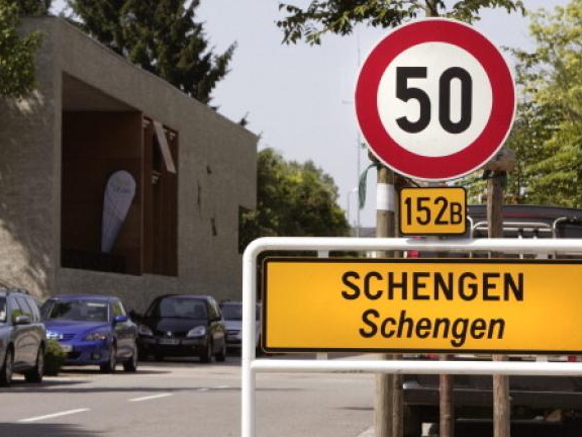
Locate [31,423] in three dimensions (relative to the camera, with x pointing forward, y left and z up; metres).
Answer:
(17.52, 2.68, -2.12)

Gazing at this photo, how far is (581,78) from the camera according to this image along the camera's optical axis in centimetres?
4673

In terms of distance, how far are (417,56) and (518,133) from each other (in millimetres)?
39516

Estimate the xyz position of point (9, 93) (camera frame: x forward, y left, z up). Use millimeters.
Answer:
(41833, 6952, 3083)

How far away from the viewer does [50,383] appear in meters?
27.5

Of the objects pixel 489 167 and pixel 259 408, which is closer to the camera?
pixel 489 167

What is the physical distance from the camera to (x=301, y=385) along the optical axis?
92.4 feet

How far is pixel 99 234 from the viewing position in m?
55.7

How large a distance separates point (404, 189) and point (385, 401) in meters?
2.87

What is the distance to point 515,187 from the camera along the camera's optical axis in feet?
139

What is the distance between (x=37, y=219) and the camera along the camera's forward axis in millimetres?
44895

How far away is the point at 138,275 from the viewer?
185ft

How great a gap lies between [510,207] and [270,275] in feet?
27.6

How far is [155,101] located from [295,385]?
102ft

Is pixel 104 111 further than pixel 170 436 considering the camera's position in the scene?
Yes

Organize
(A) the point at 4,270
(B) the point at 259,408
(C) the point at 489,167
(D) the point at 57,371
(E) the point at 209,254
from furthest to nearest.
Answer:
1. (E) the point at 209,254
2. (A) the point at 4,270
3. (D) the point at 57,371
4. (B) the point at 259,408
5. (C) the point at 489,167

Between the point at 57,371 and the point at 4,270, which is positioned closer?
the point at 57,371

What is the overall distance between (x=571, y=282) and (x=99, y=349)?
25.6 meters

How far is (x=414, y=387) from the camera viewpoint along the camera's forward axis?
46.2 ft

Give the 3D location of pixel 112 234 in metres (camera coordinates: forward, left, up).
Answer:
(55.33, 5.83, -0.51)

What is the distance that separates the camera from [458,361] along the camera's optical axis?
22.4 ft

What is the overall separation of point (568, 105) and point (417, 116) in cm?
4102

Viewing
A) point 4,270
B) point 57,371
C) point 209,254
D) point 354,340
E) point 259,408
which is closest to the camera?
point 354,340
